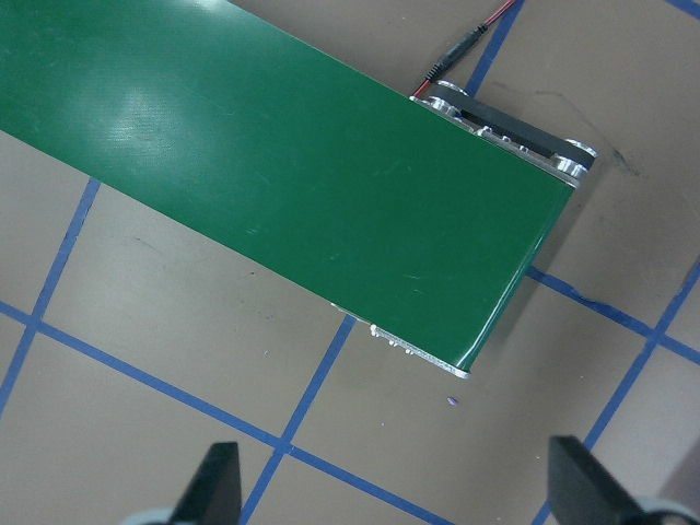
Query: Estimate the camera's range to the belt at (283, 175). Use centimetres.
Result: 34.9 cm.
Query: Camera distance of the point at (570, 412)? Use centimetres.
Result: 43.9 cm.
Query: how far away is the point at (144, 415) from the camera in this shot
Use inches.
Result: 17.7 in.
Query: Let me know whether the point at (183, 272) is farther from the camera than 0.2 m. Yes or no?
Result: Yes.
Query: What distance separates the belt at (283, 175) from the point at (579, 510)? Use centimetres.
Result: 27.5 cm.
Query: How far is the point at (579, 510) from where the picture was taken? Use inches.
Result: 4.9 in.
